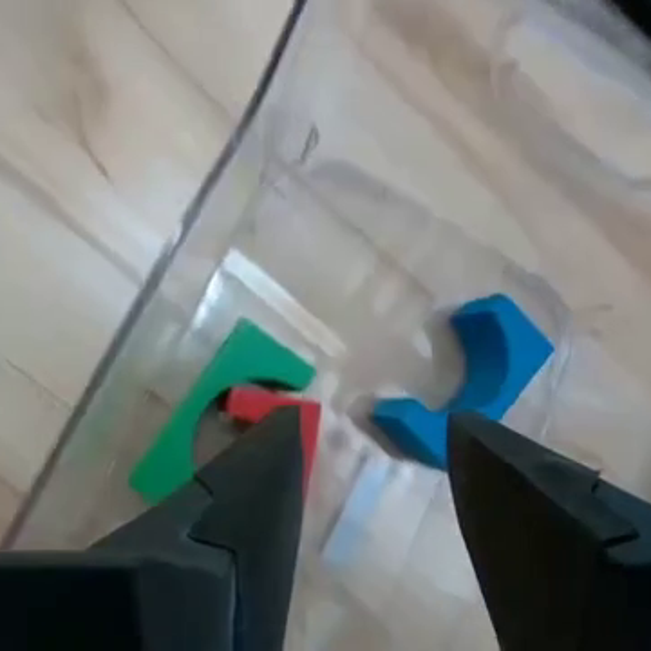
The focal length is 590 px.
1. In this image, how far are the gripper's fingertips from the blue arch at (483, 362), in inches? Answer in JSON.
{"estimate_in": 4.9}
